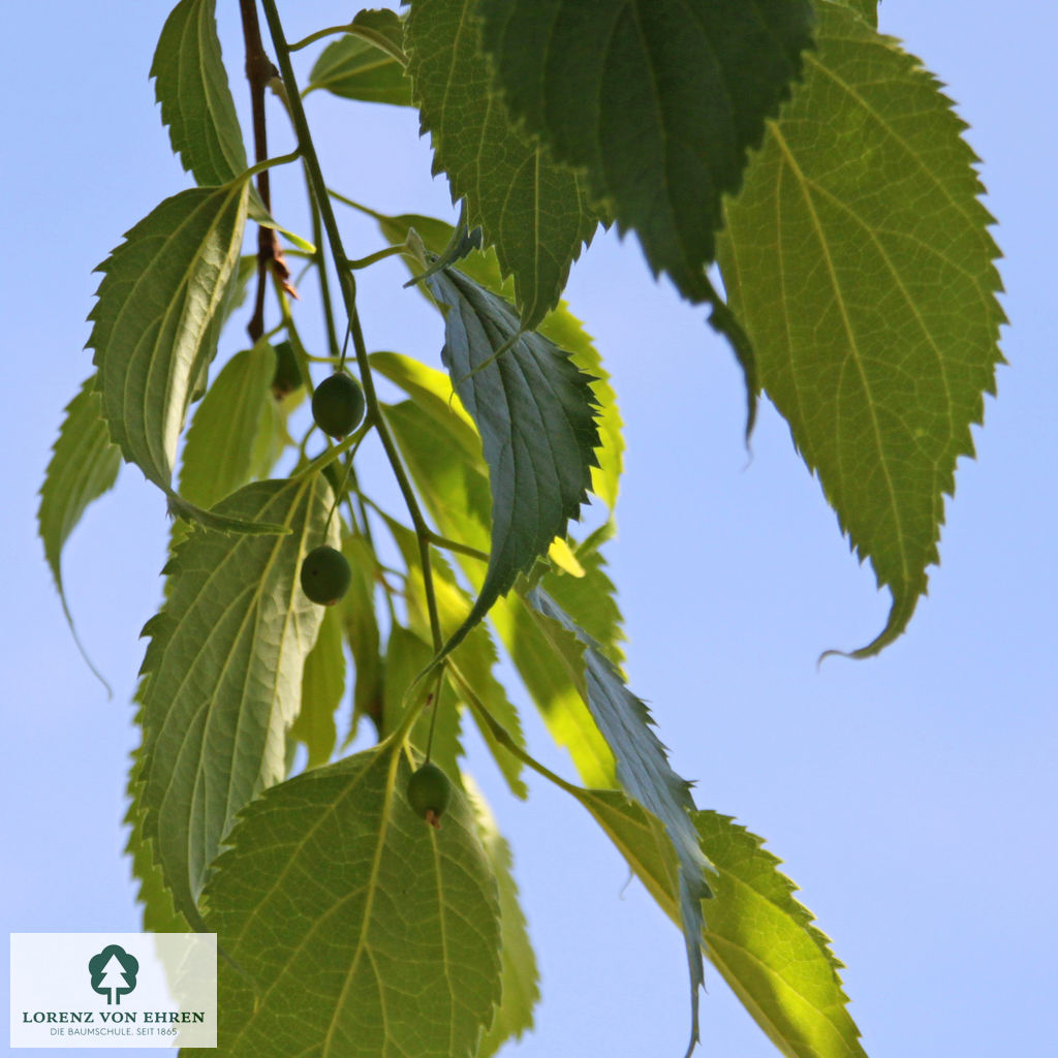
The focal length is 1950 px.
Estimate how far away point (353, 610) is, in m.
0.363
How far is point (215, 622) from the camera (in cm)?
30.5
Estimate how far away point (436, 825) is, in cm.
30.3
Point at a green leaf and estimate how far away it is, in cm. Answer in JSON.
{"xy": [225, 675], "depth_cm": 30.8}
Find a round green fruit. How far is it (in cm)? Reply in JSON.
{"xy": [338, 405], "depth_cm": 30.0}
